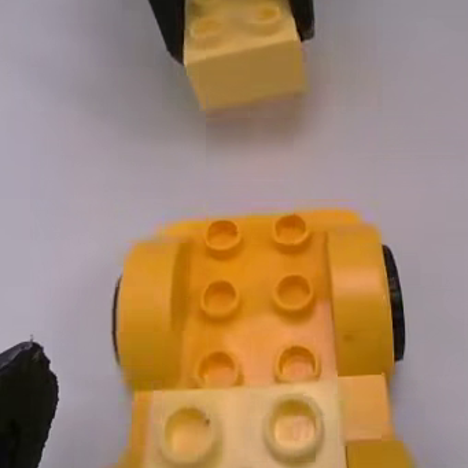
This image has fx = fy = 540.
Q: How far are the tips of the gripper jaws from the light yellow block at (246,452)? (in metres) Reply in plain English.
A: About 0.017 meters.
